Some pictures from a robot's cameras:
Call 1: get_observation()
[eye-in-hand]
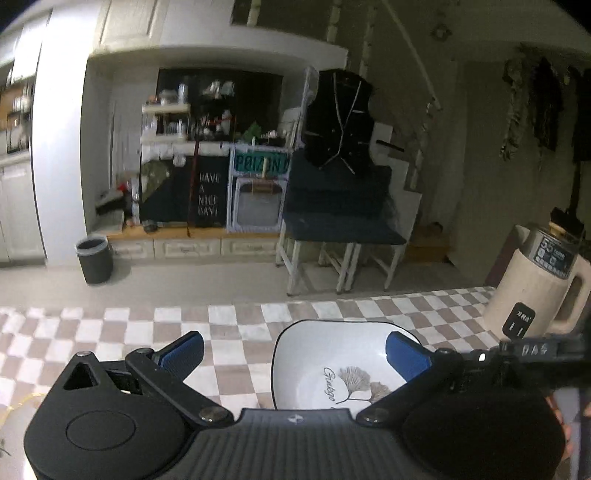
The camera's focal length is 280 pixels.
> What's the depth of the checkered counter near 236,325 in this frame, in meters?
0.37
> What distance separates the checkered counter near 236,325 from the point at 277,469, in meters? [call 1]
0.34
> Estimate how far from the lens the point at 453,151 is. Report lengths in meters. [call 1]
2.29
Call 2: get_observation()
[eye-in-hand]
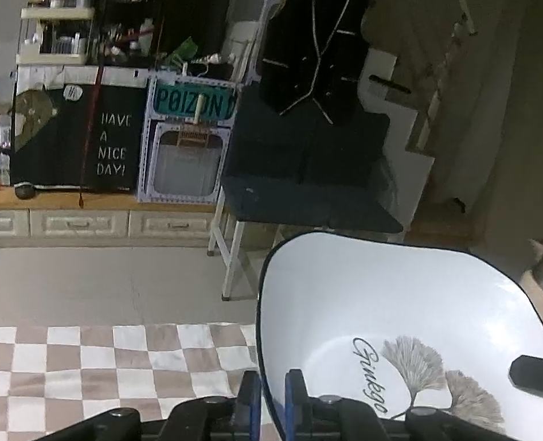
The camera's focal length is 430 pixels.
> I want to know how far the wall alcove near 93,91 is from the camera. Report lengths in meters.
1.74
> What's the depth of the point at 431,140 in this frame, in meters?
2.50
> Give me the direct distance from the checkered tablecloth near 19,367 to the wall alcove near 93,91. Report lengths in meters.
1.63
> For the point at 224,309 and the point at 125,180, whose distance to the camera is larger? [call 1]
point at 125,180
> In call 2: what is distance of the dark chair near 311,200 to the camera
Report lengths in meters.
2.00
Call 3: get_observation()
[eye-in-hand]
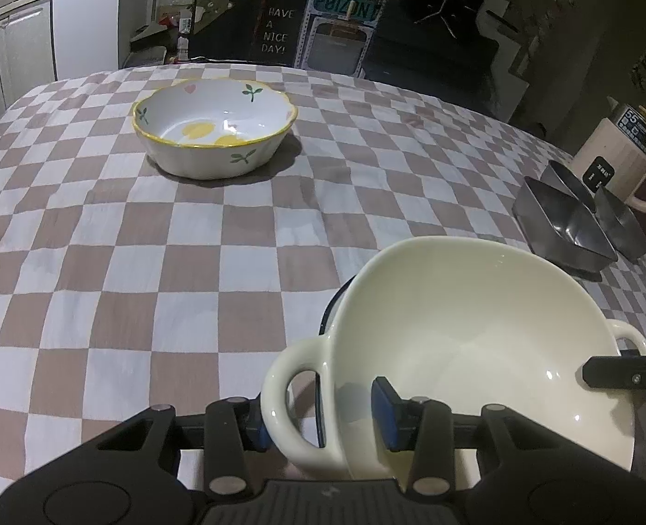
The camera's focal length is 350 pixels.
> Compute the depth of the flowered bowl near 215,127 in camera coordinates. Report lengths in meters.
0.32
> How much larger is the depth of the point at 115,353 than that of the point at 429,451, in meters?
0.10
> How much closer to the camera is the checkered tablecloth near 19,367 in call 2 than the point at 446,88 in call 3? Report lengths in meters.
1.48
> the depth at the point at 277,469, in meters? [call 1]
0.04
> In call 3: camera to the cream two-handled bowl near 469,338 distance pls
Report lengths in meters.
0.19
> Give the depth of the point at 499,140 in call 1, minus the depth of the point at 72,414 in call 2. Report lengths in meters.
1.54
